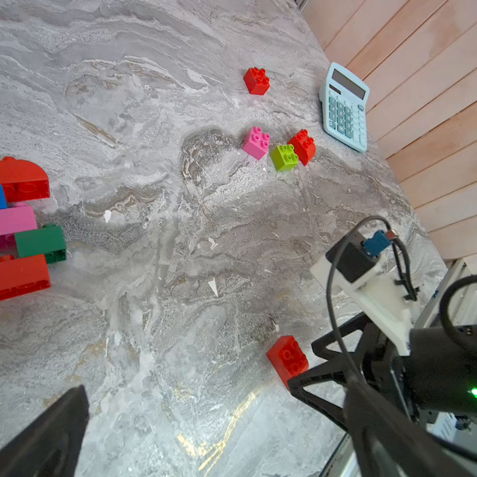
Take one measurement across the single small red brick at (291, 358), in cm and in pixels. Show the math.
Physical size ~ 3.6 cm
Edges: (275, 368), (302, 352)
Size in pixels = sqrt((302 - 275)**2 + (368 - 352)**2) = 31 px
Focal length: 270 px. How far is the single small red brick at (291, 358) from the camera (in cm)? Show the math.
Distance = focal length * physical size / size in pixels = 270 * 3.6 / 31 = 31.4 cm
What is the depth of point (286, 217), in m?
0.388
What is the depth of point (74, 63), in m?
0.306
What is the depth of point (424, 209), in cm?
63.5
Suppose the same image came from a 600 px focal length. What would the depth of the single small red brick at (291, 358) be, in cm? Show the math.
Distance = focal length * physical size / size in pixels = 600 * 3.6 / 31 = 69.7 cm
